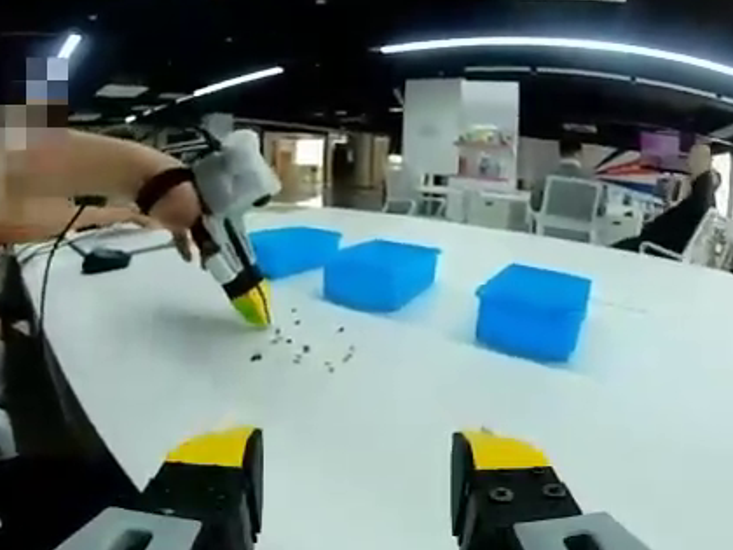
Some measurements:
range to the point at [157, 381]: 27.1 centimeters.
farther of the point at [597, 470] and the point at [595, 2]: The point at [595, 2].
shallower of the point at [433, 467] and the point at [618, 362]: The point at [433, 467].
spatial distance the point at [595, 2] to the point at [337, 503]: 348.8 centimeters.
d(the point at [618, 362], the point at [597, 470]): 18.3 centimeters.
